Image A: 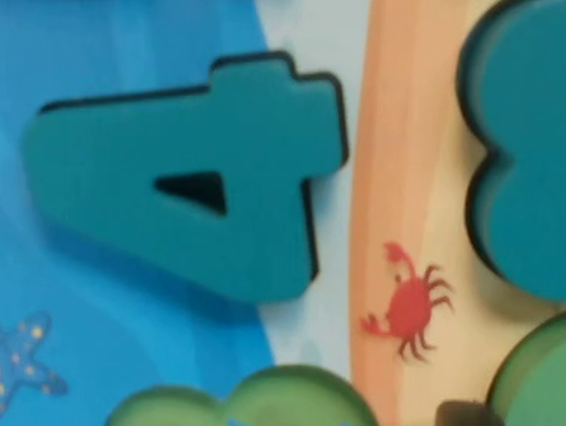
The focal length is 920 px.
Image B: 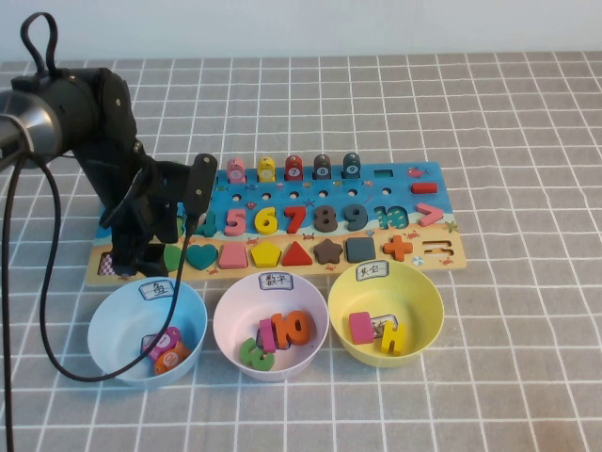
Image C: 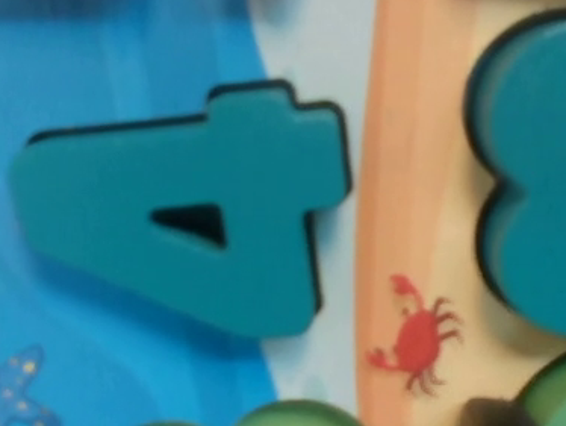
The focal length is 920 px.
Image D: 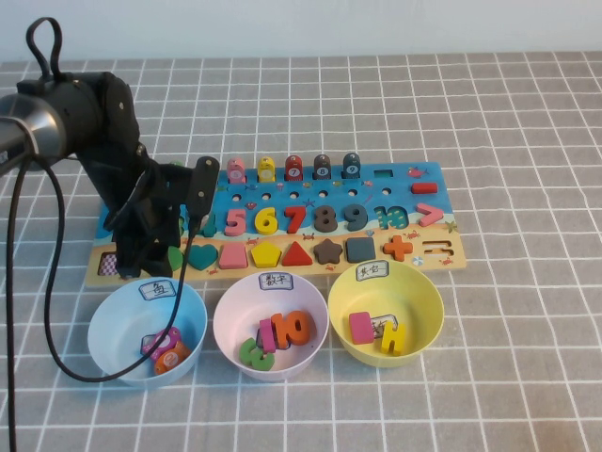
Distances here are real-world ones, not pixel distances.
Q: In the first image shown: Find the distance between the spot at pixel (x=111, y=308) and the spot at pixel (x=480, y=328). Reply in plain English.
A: Just about 4.8 cm.
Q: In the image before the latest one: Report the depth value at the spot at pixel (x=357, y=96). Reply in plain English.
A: Its depth is about 10.6 cm.
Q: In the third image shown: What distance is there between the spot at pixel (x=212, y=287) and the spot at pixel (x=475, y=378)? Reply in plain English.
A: Roughly 3.5 cm.
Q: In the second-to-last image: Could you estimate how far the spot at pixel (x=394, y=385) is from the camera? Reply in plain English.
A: 11.4 cm.
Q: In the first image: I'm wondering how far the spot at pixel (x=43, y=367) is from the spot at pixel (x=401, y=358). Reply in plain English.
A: About 4.7 cm.
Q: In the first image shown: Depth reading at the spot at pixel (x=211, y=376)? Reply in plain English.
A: I'd say 12.2 cm.
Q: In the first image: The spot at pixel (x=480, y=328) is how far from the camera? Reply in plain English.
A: I'd say 11.7 cm.
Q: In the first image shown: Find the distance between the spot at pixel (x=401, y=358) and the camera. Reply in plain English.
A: Looks like 11.9 cm.
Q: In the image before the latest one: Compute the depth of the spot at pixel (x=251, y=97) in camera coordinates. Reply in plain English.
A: It's 10.1 cm away.
